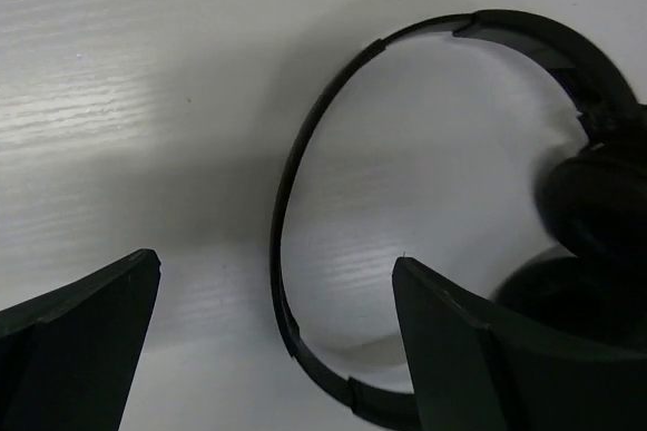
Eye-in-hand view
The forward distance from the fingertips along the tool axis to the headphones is 1.5 cm.
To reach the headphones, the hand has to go right.
